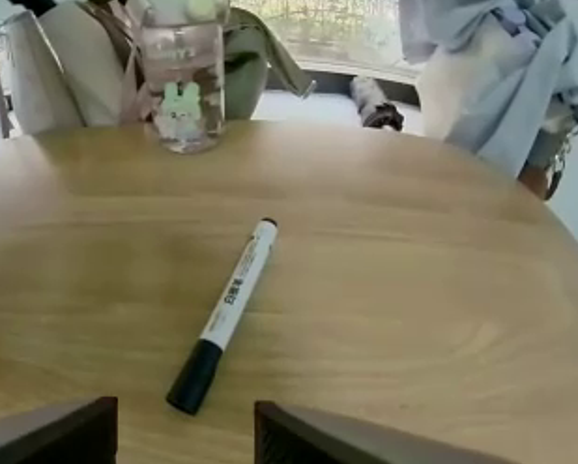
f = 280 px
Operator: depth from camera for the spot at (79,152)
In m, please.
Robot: About 0.276 meters from the camera.
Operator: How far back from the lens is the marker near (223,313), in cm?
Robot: 15.2 centimeters from the camera.
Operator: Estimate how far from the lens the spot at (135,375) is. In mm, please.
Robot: Roughly 127 millimeters.
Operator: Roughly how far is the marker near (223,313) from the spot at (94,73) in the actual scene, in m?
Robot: It comes to 0.370 meters.
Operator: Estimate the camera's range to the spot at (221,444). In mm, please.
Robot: I'd say 115 millimeters.
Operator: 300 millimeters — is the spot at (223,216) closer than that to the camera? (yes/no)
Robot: Yes.
